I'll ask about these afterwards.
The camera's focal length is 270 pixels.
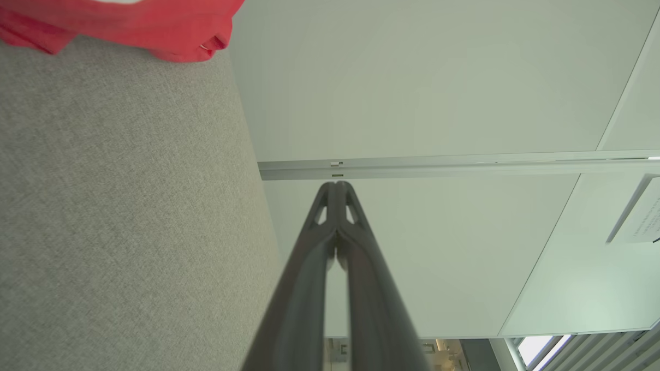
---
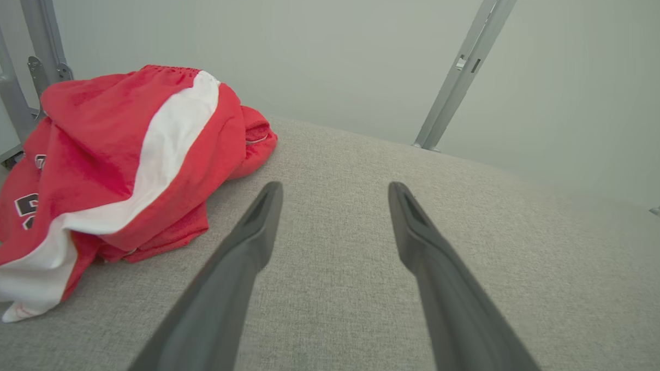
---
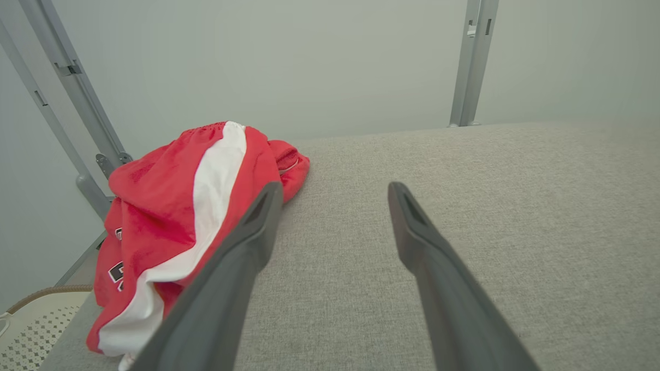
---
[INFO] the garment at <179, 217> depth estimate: 0.207 m
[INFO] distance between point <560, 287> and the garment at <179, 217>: 0.292 m
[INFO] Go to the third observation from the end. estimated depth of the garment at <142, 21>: 0.122 m
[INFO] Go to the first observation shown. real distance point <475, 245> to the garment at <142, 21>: 1.067 m
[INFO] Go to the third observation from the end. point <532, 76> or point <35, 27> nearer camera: point <35, 27>
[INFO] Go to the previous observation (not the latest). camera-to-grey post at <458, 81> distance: 0.690 m
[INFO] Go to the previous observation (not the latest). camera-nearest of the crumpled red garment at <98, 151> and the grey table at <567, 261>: the crumpled red garment
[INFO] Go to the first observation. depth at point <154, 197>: 0.201 m
